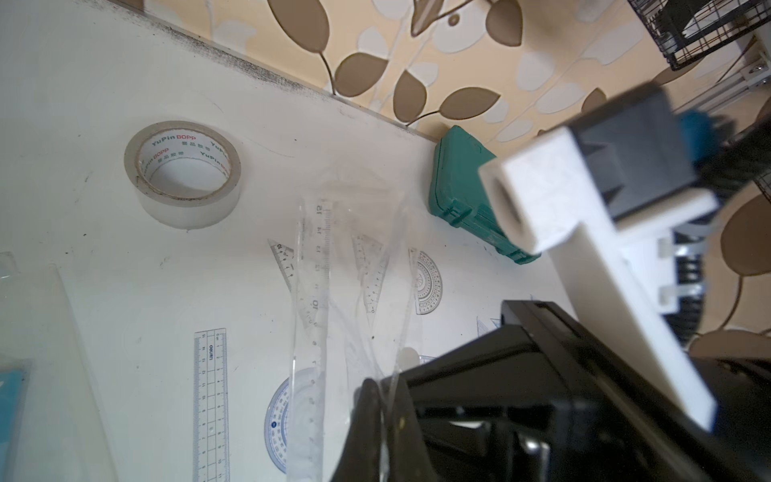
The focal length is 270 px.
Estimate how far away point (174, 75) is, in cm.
35.1
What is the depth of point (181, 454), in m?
0.225
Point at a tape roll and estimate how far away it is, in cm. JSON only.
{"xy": [180, 161], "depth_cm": 31.1}
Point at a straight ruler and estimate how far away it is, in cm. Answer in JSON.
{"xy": [210, 358], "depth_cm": 25.8}
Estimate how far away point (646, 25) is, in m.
0.282
